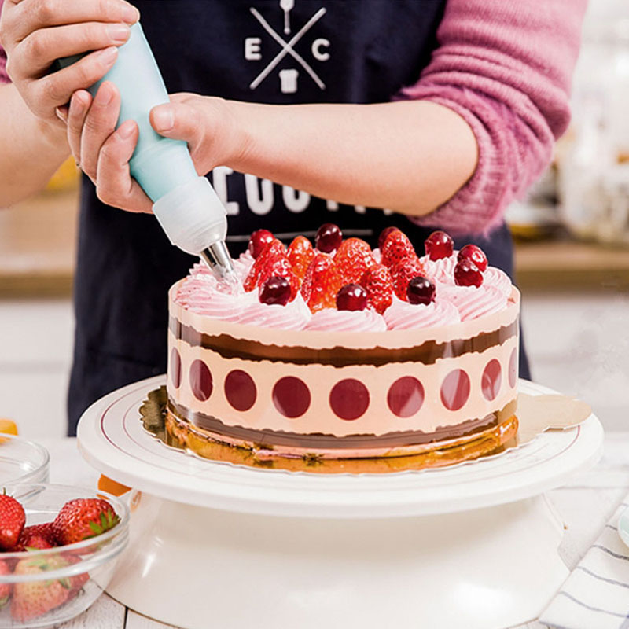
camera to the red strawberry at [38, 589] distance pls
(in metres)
0.769

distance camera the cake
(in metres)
0.824

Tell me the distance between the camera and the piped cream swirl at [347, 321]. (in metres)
0.831

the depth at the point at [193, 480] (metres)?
0.795

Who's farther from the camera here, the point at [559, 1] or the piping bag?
point at [559, 1]

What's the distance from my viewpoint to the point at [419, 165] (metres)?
1.053

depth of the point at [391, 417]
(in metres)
0.832

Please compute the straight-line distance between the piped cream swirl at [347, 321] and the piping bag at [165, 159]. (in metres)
0.130

